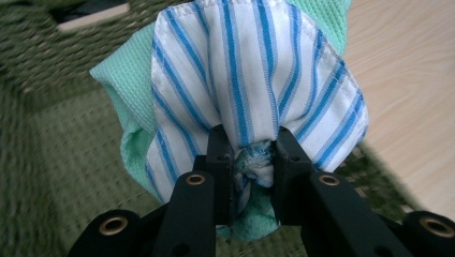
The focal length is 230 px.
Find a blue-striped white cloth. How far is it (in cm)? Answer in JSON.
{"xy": [251, 74], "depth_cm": 8.7}
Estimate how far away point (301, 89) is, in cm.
9.5
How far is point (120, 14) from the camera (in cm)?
28.0
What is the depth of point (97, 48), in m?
0.30
